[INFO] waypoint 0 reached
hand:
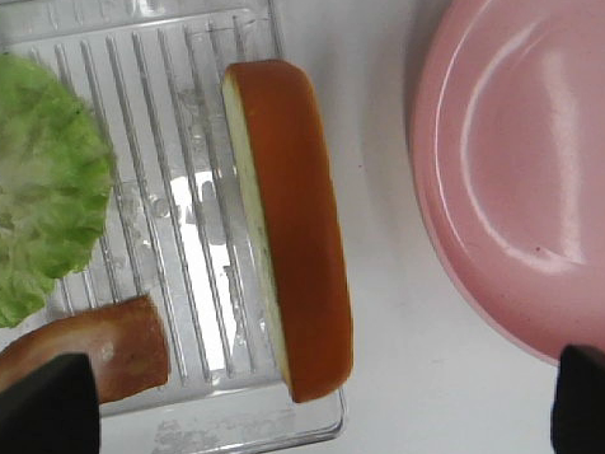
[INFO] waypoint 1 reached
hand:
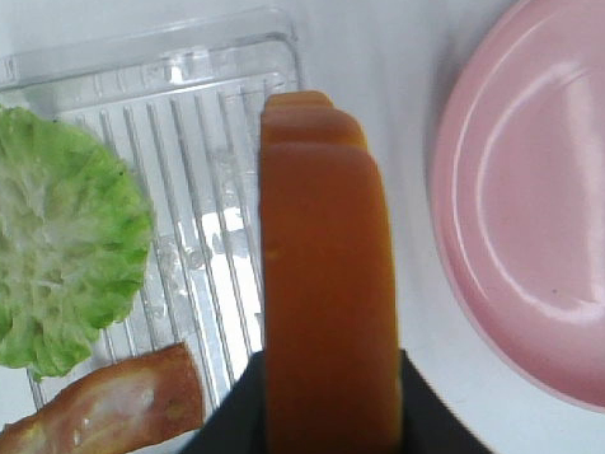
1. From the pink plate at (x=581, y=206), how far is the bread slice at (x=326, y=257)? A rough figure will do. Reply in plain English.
Roughly 26 cm in a straight line.
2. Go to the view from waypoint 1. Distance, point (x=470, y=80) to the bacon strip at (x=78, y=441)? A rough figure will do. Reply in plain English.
approx 24 cm
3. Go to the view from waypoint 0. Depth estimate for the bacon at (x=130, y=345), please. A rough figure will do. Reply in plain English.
Estimated at 29 cm.
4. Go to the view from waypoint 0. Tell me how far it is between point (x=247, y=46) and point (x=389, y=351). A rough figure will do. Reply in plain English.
Roughly 16 cm.
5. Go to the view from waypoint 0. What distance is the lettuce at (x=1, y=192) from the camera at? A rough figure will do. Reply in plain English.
26 cm, roughly.
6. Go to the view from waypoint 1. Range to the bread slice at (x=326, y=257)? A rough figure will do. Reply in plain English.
It's roughly 8 cm from the lens.
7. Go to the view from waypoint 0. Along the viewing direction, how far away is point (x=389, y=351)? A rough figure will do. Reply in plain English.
I'd estimate 30 cm.
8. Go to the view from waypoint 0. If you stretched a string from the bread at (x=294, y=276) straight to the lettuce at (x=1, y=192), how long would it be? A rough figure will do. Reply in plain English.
Straight line: 16 cm.
